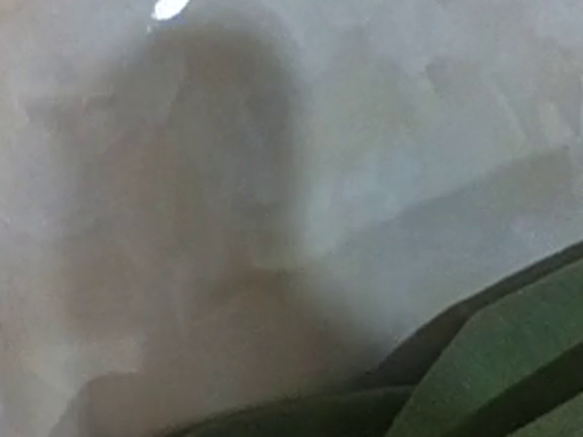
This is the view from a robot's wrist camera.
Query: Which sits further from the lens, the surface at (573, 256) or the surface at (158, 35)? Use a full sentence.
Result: Ranking the surface at (158, 35) and the surface at (573, 256) by depth, the farther comes out as the surface at (573, 256).
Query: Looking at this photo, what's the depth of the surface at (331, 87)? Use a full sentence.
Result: In camera coordinates, the surface at (331, 87) has a depth of 133 mm.
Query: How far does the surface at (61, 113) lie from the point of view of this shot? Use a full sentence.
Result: The surface at (61, 113) appears at a camera distance of 125 mm.
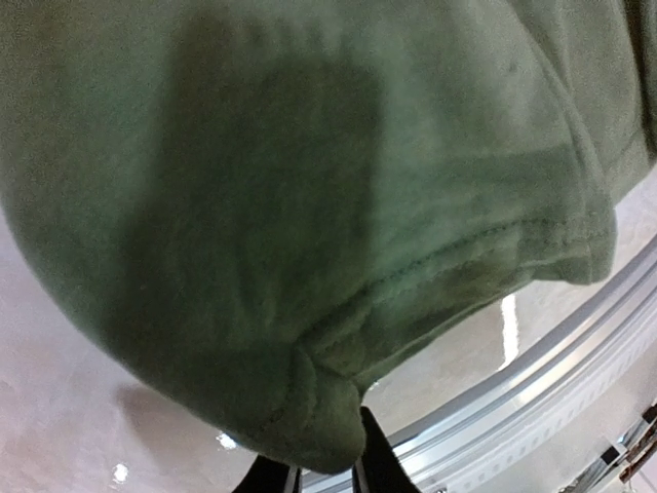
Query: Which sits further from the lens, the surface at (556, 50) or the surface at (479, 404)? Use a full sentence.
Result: Ranking the surface at (479, 404) and the surface at (556, 50) by depth, the farther comes out as the surface at (479, 404).
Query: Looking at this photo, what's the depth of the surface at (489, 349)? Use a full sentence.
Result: In camera coordinates, the surface at (489, 349) has a depth of 117 mm.
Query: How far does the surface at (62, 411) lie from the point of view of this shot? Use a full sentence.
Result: The surface at (62, 411) appears at a camera distance of 82 mm.
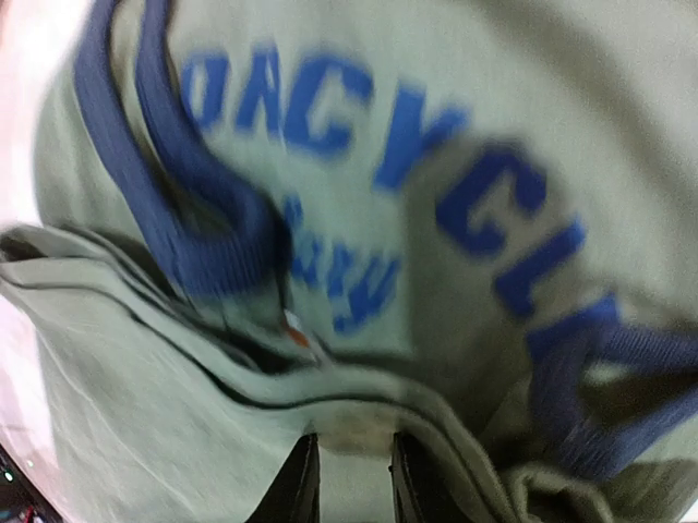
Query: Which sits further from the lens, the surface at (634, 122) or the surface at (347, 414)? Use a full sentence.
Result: Ranking the surface at (347, 414) and the surface at (634, 122) by depth, the farther comes out as the surface at (347, 414).
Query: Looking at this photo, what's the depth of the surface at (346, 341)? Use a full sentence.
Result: In camera coordinates, the surface at (346, 341) has a depth of 93 mm.
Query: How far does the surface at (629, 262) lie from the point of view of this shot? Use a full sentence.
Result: The surface at (629, 262) appears at a camera distance of 75 mm.
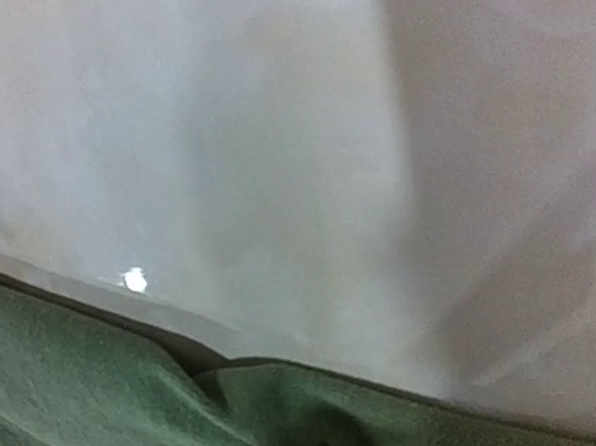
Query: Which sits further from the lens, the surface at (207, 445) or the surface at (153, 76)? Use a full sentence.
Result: Ranking the surface at (153, 76) and the surface at (207, 445) by depth, the farther comes out as the surface at (207, 445).
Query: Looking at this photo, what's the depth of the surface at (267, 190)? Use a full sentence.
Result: In camera coordinates, the surface at (267, 190) has a depth of 69 mm.
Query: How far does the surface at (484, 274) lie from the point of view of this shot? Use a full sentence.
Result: The surface at (484, 274) appears at a camera distance of 66 mm.
